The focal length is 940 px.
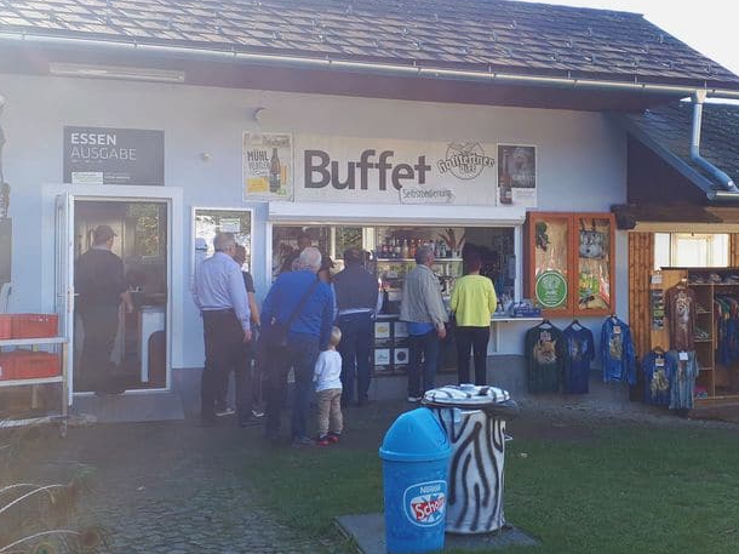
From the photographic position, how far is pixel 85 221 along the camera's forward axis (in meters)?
11.5

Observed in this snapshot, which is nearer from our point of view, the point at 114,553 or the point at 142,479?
the point at 114,553

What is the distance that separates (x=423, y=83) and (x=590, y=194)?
120 inches

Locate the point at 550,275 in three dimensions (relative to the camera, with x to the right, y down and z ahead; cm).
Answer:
(226, -2, 1165)

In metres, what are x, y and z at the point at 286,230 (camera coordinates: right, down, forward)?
(-0.94, -0.52, 10.67)

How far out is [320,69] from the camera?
917cm

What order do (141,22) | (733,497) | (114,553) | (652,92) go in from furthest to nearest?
(652,92)
(141,22)
(733,497)
(114,553)

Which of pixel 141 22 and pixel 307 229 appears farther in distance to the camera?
pixel 307 229

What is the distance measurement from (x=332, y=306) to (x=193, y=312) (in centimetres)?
221

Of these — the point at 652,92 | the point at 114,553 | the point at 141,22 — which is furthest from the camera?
the point at 652,92

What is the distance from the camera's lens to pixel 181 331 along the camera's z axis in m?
9.98

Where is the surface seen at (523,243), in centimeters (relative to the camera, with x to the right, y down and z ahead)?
(191, -42, 1158)

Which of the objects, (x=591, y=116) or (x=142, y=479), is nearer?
(x=142, y=479)

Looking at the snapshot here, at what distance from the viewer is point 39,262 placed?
9.43 meters

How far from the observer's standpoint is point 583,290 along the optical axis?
11829 mm

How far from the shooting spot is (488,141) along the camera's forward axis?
1137cm

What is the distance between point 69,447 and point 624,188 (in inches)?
295

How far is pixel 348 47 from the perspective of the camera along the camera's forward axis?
9.37 metres

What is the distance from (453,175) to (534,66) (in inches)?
71.9

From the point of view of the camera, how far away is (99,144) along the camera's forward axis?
31.6 ft

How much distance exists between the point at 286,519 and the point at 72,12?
17.4 feet

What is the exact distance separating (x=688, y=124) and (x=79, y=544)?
35.1 feet

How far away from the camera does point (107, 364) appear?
9.78 metres
